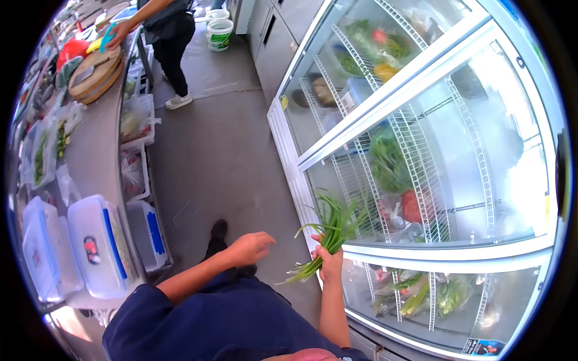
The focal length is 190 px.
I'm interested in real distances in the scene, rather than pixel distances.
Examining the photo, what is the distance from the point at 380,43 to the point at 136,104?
1494 mm

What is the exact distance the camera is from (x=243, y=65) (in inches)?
71.66

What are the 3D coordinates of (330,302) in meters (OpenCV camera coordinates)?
(0.118, 0.356, 0.418)

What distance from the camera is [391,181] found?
29.87 inches

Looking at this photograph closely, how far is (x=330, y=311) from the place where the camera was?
402 millimetres

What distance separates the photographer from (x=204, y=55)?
165.2cm

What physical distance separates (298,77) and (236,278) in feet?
3.86

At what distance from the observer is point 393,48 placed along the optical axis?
0.62 m

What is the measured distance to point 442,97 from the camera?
25.13 inches

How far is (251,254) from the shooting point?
1.401ft

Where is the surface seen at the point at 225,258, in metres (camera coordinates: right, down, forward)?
(-0.150, 0.202, 0.399)

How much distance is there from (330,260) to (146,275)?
0.72 meters

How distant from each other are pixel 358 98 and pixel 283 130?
70.7cm

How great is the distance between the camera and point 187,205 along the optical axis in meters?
1.33

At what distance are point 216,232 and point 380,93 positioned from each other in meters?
1.29

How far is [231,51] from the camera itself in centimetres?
176.0

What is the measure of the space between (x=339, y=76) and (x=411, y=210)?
2.564ft

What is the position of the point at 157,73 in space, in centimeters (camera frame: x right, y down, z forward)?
(-141.2, -109.9, 140.7)
